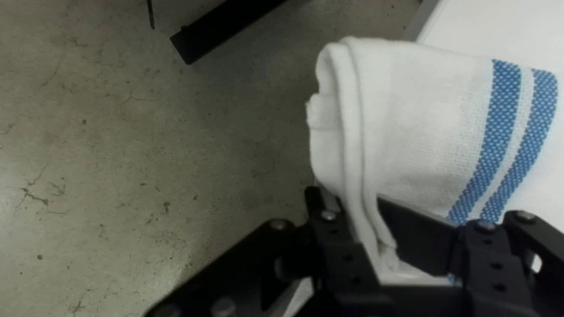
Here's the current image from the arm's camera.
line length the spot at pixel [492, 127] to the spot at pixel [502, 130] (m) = 0.004
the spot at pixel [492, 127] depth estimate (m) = 0.136
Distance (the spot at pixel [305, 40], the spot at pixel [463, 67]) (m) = 0.761
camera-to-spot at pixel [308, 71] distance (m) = 0.865
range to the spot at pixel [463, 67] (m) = 0.138
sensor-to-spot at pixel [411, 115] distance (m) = 0.136
